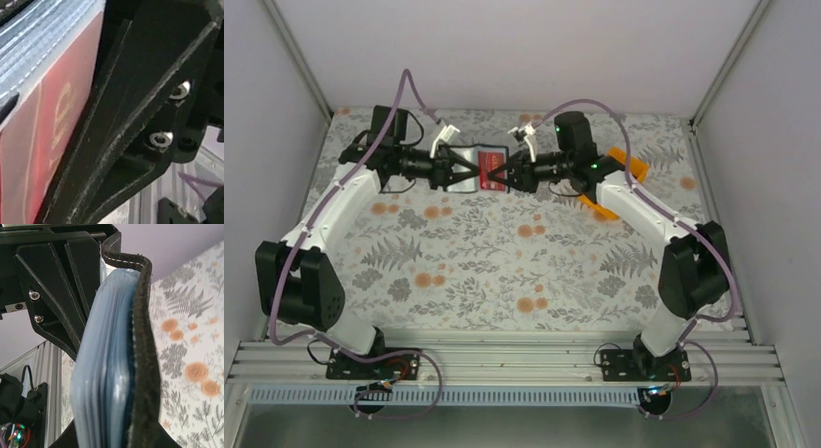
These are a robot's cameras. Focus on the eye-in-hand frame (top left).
(1) From the viewpoint of this shot, is the red credit card at (47, 158) under 4.2 cm away? Write 1 for yes and 0 for no.
Solution: 0
(2) Please determine how far apart the point at (106, 182) and the red credit card at (47, 158) are. Reply in plain English.
Solution: It's about 4.5 cm.
(3) I need the depth offset of the point at (132, 50) relative to the point at (53, 86), please. Reply in plain English.
Solution: Close to 3.2 cm.
(4) Check which of the point at (52, 111) and the point at (106, 182) is farther from the camera. Reply in plain English.
Solution: I think the point at (106, 182).
(5) Tell me how far into the scene the point at (98, 148) sits, measured from the camera. Reply in plain English.
Solution: 11.2 cm, roughly.
(6) Of the two, the point at (9, 170) and the point at (81, 221), which is closest to the camera? Reply in plain English.
Solution: The point at (9, 170), I think.
